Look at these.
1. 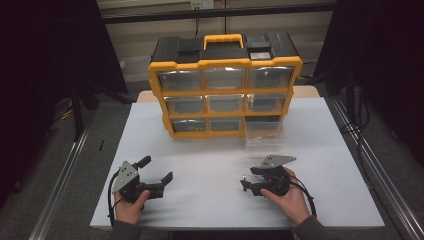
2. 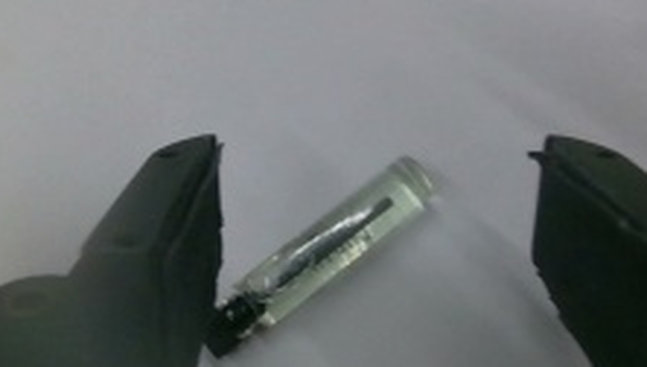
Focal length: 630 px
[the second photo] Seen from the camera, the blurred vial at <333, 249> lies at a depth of 4.8 in.
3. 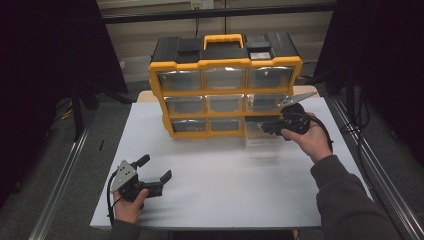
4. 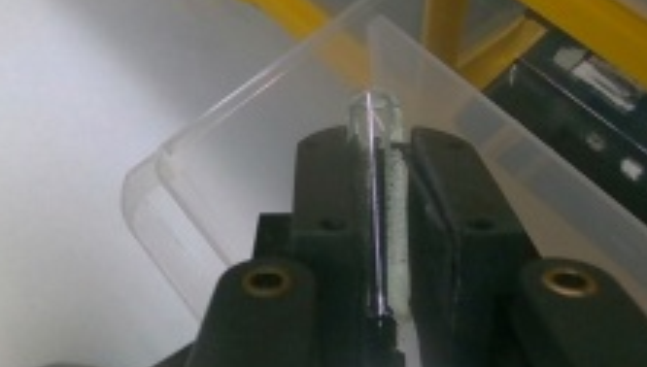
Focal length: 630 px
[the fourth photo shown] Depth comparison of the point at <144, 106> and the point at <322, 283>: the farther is the point at <144, 106>.
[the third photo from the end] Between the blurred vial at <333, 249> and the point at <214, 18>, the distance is 3.0 in.
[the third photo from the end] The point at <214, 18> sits 6.4 in from the camera.
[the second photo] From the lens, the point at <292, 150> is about 5.5 in away.
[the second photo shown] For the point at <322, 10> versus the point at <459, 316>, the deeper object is the point at <322, 10>.
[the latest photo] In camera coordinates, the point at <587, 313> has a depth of 2.6 in.
